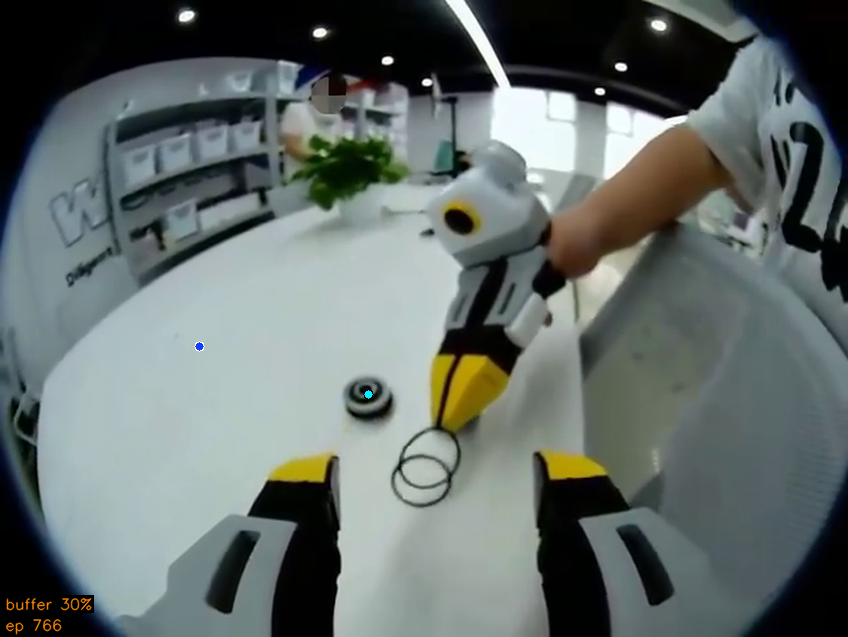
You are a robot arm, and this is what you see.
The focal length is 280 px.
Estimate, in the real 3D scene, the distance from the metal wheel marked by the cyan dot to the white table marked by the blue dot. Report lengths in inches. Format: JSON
{"value_in": 12.1}

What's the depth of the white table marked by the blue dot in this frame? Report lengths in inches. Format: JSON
{"value_in": 12.3}

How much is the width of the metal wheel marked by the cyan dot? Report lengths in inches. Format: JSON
{"value_in": 1.6}

